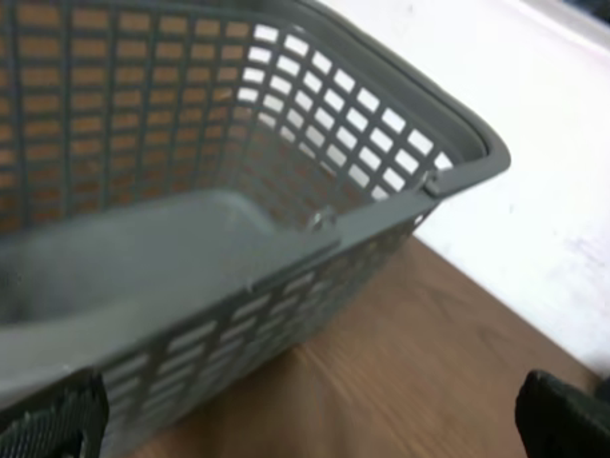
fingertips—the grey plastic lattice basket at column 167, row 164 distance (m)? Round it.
0.43

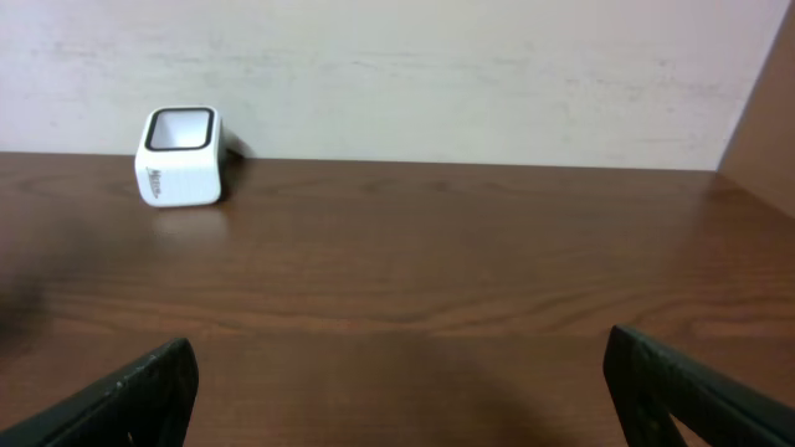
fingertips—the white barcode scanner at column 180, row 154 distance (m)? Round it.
0.44

